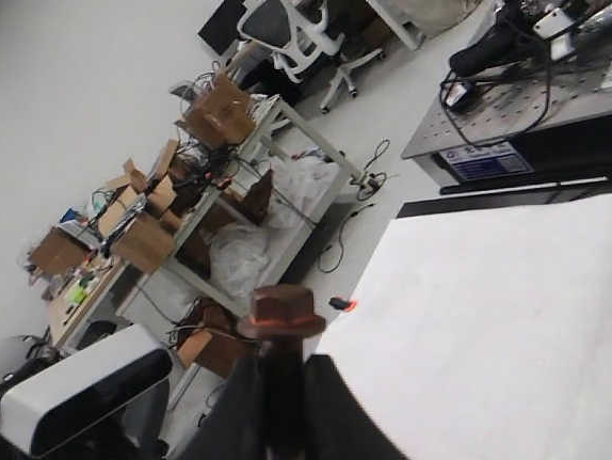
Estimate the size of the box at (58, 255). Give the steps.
True size ≈ 25.4 cm
Endpoints: (45, 271), (73, 238)
Apparent size = √((73 − 45)² + (271 − 238)²) = 43 px
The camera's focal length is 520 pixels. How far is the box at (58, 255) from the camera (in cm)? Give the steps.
Distance from the camera = focal length × true size ÷ apparent size = 520 × 25.4 ÷ 43 = 307.2 cm
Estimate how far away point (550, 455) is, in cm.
40.1
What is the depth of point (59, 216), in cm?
369.5
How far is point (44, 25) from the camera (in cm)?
369.7
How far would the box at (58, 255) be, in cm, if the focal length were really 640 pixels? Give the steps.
Distance from the camera = focal length × true size ÷ apparent size = 640 × 25.4 ÷ 43 = 378.0 cm
